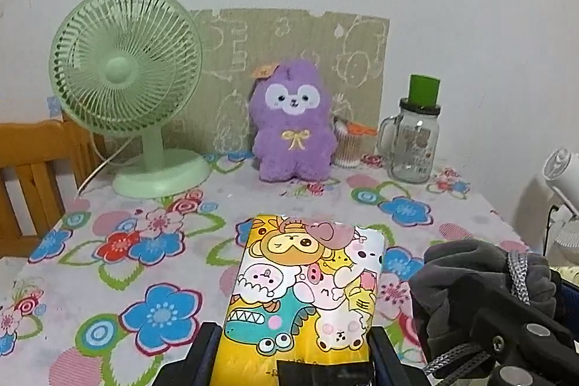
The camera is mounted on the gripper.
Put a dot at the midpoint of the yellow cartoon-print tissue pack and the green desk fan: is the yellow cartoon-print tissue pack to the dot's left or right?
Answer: right
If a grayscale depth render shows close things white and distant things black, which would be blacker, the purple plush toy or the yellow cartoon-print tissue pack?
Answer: the purple plush toy
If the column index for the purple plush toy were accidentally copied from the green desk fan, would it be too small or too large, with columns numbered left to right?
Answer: too small
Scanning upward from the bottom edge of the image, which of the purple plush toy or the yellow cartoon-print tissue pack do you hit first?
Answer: the yellow cartoon-print tissue pack
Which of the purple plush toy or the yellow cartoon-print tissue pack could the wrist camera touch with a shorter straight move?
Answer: the yellow cartoon-print tissue pack
